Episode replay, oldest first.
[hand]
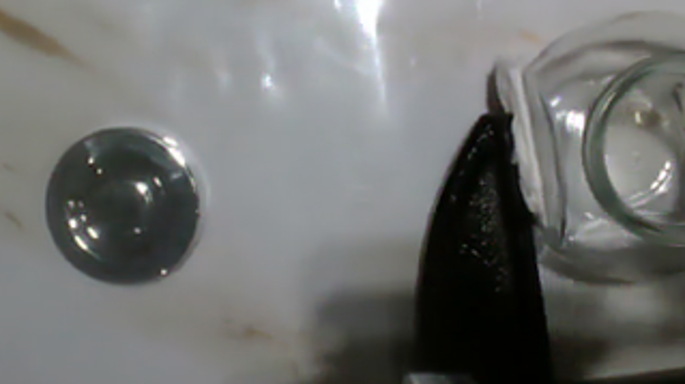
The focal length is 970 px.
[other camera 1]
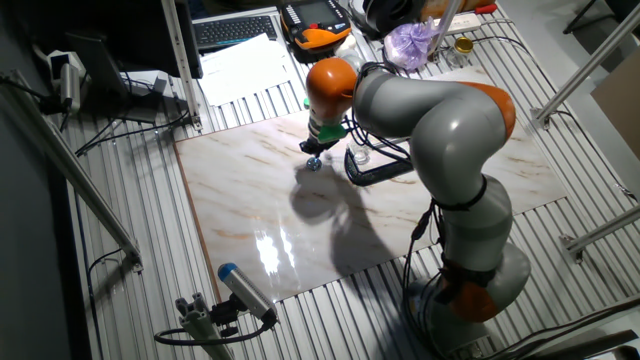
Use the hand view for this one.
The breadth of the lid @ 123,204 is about 2 inches.
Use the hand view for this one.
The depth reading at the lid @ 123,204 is 13 inches.
